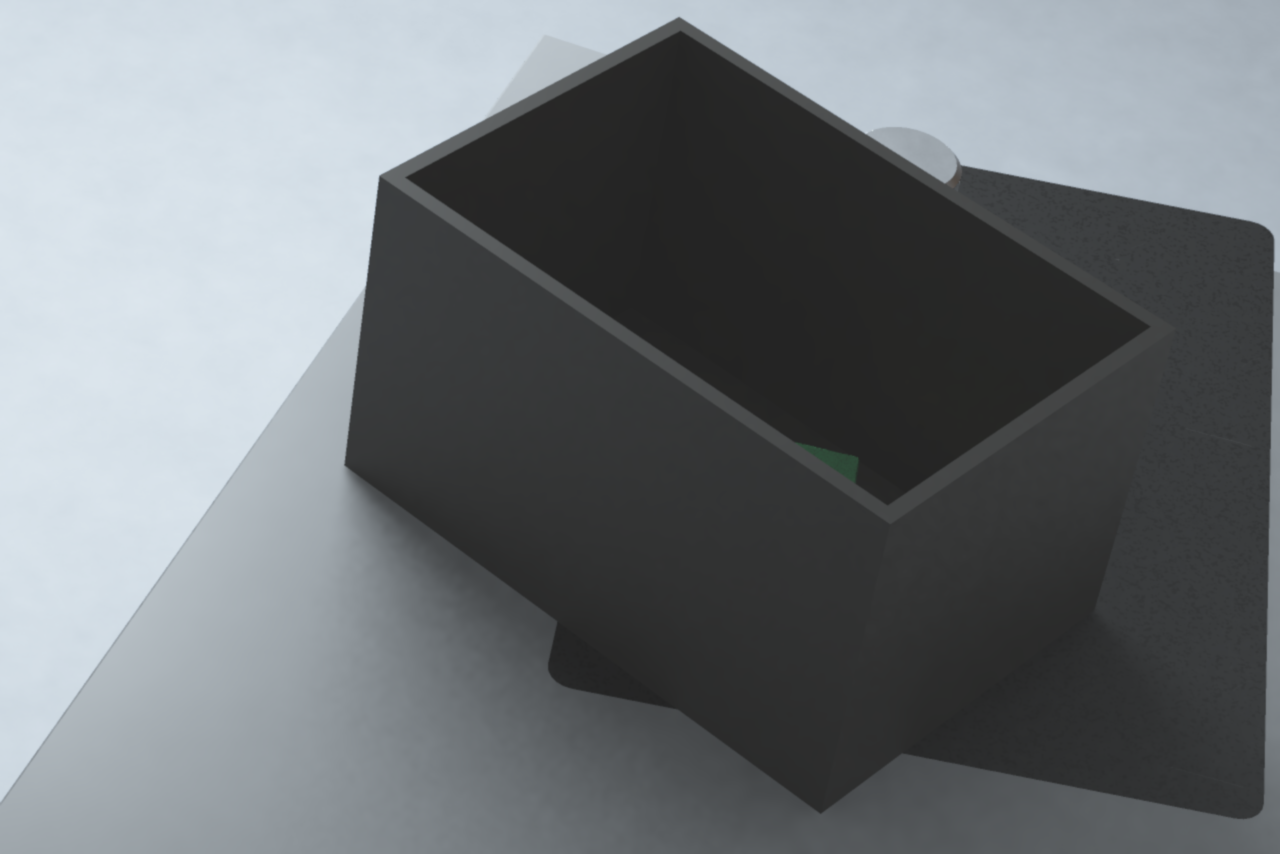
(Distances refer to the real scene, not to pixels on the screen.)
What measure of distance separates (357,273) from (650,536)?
135.4 cm

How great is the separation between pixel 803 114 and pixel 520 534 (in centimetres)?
30.5

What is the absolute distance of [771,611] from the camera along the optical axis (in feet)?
7.21

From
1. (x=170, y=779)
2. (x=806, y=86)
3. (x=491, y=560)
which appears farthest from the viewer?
(x=806, y=86)

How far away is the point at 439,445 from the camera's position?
2.34 meters

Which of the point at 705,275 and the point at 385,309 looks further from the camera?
the point at 705,275

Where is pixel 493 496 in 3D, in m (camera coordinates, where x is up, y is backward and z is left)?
(-0.040, -2.324, 0.085)

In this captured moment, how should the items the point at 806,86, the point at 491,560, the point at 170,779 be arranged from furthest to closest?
the point at 806,86 > the point at 491,560 > the point at 170,779

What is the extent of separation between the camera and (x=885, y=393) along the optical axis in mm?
2434

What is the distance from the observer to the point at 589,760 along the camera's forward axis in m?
2.25

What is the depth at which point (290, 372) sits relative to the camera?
11.283 feet

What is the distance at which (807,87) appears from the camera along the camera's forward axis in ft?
12.70

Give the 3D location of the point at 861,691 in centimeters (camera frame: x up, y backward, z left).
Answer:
(-14.5, -219.3, -12.2)

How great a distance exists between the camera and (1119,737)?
2.32 metres

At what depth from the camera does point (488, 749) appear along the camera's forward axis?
2.25 meters

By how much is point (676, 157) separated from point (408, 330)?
9.84 inches

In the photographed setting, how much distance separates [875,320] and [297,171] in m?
1.33

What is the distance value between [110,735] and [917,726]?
18.02 inches

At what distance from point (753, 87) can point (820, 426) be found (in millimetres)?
226

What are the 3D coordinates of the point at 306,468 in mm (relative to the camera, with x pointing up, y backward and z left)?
(-25, -2404, 201)

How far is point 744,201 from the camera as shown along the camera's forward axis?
244.7 centimetres

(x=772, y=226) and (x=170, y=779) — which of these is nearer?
(x=170, y=779)
